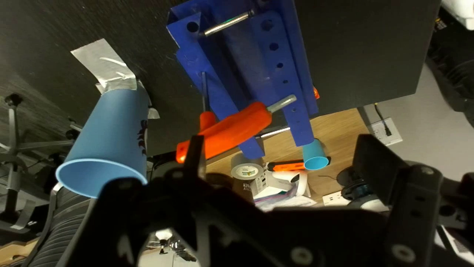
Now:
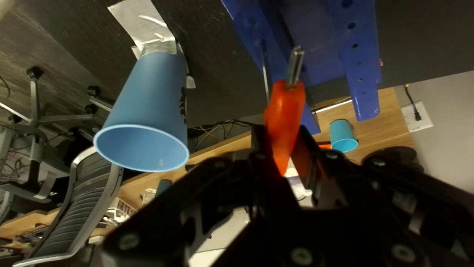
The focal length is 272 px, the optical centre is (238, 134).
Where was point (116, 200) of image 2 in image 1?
hidden
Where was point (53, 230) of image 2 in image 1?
[31, 261]
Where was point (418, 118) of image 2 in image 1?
[389, 133]
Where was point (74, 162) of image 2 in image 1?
[54, 189]
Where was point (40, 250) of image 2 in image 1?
out of view
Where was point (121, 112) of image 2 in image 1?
[81, 147]
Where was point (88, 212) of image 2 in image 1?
[67, 240]
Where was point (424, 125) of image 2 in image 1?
[394, 140]
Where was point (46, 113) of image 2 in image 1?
[25, 140]
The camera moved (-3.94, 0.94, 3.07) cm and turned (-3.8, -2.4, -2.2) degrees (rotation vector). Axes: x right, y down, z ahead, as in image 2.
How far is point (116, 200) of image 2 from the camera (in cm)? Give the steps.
In image 1: hidden, so can't triangulate
Estimated depth: about 140.5 cm
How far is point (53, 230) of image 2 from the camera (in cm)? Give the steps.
In image 1: (31, 261)
Lens distortion: small
With the camera's turn undone = (31, 261) rotated by (3.8, 2.4, 2.2) degrees = (50, 229)
Shift in x = 50 - 53 = -3 px, too small to triangulate
Estimated depth: about 129.1 cm
